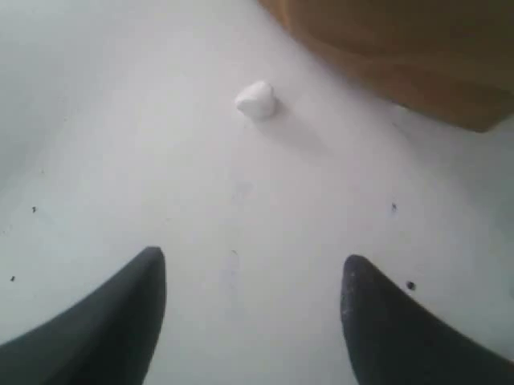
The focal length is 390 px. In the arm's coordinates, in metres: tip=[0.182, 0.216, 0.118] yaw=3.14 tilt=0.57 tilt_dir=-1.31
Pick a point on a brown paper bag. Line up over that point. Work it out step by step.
Brown paper bag: pixel (438, 56)
Spot straight below the gripper: (282, 266)
Gap right in the picture ≈ 0.074 m
Gap up in the picture ≈ 0.097 m
Picture right, in the arm's axes = (cos(yaw), sin(yaw)) = (cos(3.14), sin(3.14)) = (-1.000, 0.002)
Picture up, in the arm's axes = (-sin(yaw), cos(yaw)) = (-0.002, -1.000)
Move = gap right · picture right + gap up · picture up = 0.074 · (-1.000, 0.002) + 0.097 · (-0.002, -1.000) = (-0.074, -0.097) m
Goal = tip + move = (0.182, 0.216) + (-0.074, -0.097) = (0.108, 0.119) m
Length of the move = √((-0.074)² + (-0.097)²) = 0.122 m
Already lined up (within 0.02 m)? 0.122 ≥ 0.02, so no
